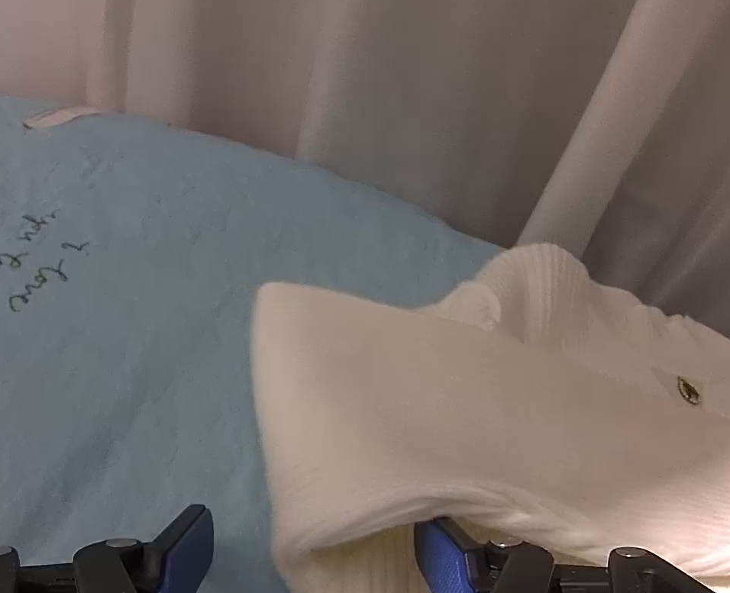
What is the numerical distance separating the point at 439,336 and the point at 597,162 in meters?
0.240

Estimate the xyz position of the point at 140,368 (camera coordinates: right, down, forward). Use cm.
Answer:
(-8.5, 2.6, 20.2)

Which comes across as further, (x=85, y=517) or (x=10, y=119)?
(x=10, y=119)

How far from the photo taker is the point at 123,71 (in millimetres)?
394

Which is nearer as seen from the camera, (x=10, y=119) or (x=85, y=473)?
(x=85, y=473)

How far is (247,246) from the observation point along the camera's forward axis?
0.285m

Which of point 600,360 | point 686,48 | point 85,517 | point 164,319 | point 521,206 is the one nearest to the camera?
point 85,517

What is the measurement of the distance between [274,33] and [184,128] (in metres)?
0.106

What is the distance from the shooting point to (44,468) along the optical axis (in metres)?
0.155

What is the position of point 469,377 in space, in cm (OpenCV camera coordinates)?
(3.5, 2.6, 18.4)

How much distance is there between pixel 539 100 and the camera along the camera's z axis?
366 millimetres

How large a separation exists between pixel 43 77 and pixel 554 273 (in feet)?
1.382

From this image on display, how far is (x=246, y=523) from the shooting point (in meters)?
0.161

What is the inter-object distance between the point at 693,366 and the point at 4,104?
541 mm

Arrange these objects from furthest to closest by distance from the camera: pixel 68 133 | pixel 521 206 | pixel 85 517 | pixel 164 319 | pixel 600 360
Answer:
pixel 521 206
pixel 68 133
pixel 600 360
pixel 164 319
pixel 85 517

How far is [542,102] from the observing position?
1.202 feet

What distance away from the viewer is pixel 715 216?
15.14 inches

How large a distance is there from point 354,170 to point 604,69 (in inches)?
7.68

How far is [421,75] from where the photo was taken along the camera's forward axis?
37.0 centimetres

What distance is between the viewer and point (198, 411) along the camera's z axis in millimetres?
193

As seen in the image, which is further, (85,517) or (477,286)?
(477,286)

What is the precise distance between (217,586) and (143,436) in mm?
60

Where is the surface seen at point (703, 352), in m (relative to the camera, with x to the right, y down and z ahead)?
(0.213, 0.027, 0.309)
